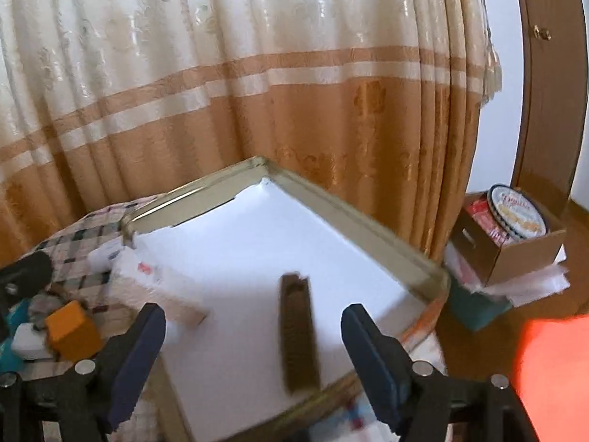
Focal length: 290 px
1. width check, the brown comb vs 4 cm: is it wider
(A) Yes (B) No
B
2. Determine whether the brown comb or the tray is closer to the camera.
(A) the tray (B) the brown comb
B
